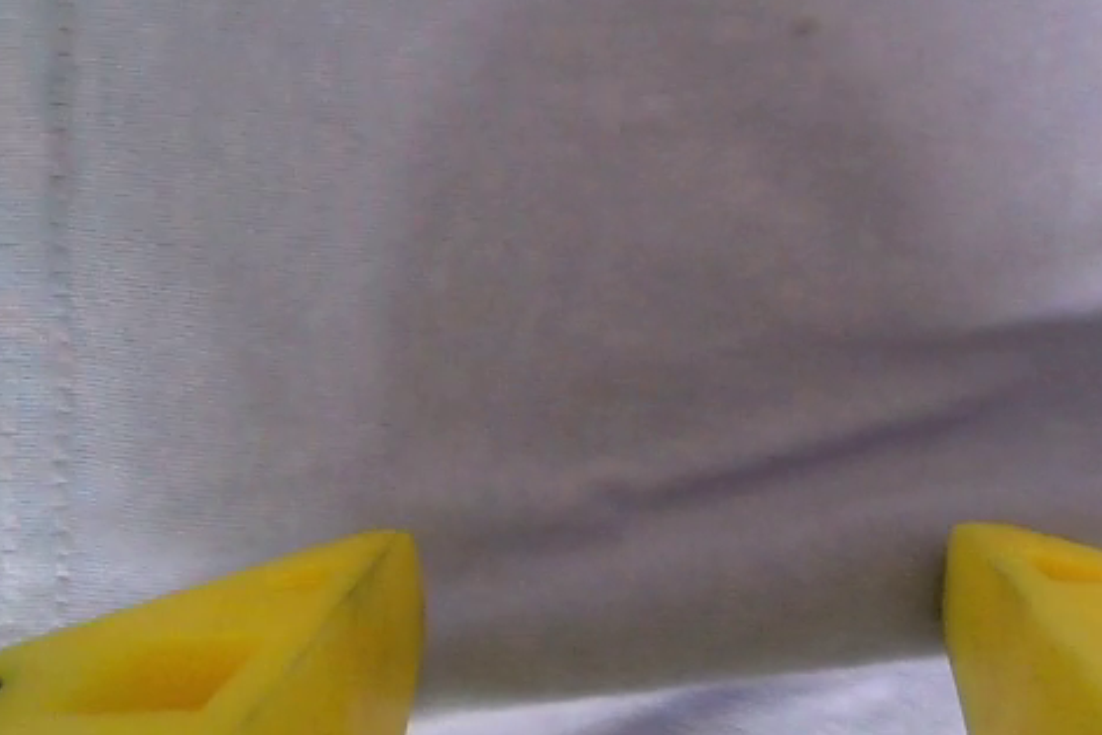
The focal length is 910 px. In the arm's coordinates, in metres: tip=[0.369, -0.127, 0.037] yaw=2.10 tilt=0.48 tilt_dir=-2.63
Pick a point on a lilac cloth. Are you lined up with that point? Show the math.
Lilac cloth: pixel (682, 258)
Spot straight below the gripper: (680, 512)
Offset right in the picture: about 0.000 m
Offset up in the picture: about 0.031 m
Picture right, in the arm's axes = (cos(yaw), sin(yaw)) = (cos(2.10), sin(2.10)) = (-0.505, 0.863)
Picture up, in the arm's axes = (-sin(yaw), cos(yaw)) = (-0.863, -0.505)
Move = offset right * picture right + offset up * picture up = 0.000 * (-0.505, 0.863) + 0.031 * (-0.863, -0.505) = (-0.027, -0.016) m
Goal = tip + move = (0.369, -0.127) + (-0.027, -0.016) = (0.342, -0.143) m
Length of the move = sqrt((-0.027)^2 + (-0.016)^2) = 0.031 m
Lined up (within 0.02 m)? 0.031 >= 0.02, so no
